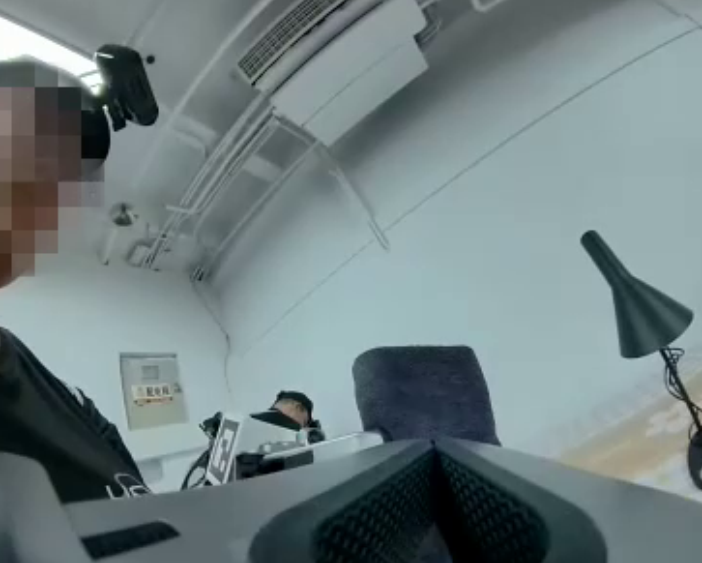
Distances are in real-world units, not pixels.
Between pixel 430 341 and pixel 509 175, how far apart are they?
994 millimetres

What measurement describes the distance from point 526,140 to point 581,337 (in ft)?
3.58

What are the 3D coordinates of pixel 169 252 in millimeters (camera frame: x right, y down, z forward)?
(-1548, -248, 2433)

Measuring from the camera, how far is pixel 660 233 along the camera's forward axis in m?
0.82

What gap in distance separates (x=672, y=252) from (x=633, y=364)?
549 mm

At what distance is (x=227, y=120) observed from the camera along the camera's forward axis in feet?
6.60

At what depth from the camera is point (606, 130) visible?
1035mm

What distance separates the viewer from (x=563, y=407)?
98.5cm

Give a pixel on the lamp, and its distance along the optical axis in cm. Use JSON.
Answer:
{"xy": [646, 310], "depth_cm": 31.7}

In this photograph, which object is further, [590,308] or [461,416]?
[590,308]

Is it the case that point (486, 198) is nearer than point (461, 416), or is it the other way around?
point (461, 416)

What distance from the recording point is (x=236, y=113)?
6.520ft

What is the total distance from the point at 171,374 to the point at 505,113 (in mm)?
2859

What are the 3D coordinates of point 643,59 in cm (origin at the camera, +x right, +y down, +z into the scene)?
(155.4, -136.7, 90.3)

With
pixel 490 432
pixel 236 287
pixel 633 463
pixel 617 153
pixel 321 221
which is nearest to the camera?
pixel 490 432

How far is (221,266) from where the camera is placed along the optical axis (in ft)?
9.23

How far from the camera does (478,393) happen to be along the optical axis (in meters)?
0.17

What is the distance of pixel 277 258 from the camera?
7.657ft
